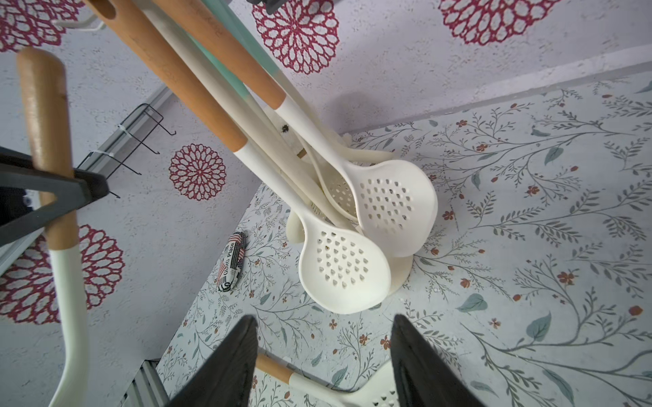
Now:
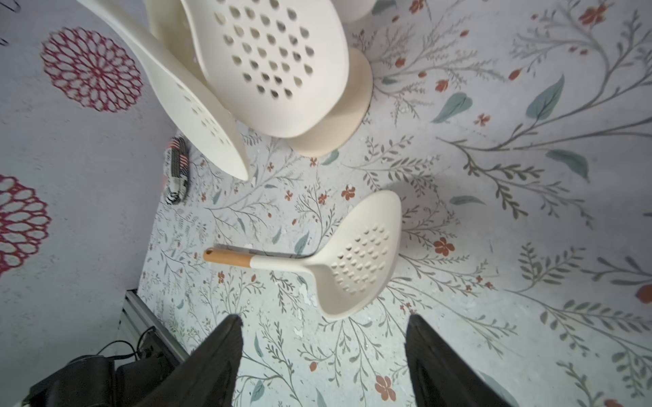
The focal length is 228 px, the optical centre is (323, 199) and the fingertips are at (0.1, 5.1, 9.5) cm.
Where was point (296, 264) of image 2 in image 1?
[333, 396]
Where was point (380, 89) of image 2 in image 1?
[419, 265]
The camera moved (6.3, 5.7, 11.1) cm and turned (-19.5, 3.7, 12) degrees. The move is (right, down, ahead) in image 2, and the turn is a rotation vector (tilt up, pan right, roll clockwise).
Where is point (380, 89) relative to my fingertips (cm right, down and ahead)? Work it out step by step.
Same point in image 1: (419, 265)
Lens distortion: small, but non-square pixels can throw off triangulation
Estimated depth ≈ 25.3 cm
Right of the camera ≈ 6.4 cm
Down from the camera ≈ -11.4 cm
Offset = (right, down, depth) − fingertips = (6.4, -11.4, 25.3) − (0.1, 5.1, 9.5) = (6.3, -16.5, 15.8) cm
Would closing now pinch that exact spot? no
